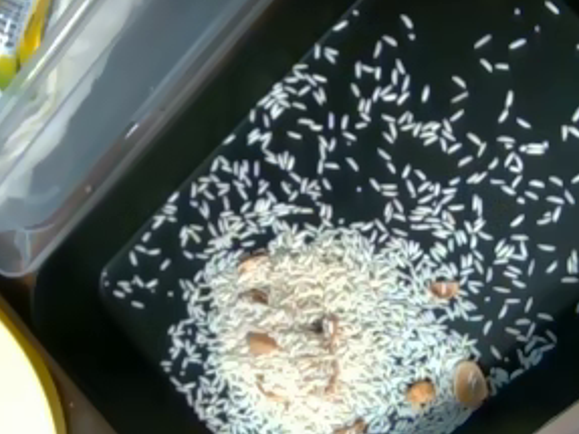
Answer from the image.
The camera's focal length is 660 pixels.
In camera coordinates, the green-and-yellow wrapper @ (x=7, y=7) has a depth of 0.289 m.
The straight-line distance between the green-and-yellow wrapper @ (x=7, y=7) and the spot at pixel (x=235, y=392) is 0.201 m.
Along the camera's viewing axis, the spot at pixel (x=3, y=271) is 0.341 m out.
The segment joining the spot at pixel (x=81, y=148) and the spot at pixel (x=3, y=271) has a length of 0.083 m.
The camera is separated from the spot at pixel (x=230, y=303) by 0.310 m.
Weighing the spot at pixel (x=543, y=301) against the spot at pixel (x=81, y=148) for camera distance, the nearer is the spot at pixel (x=543, y=301).
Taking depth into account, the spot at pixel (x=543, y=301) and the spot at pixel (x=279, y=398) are 0.127 m apart.
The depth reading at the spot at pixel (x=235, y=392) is 0.314 m.
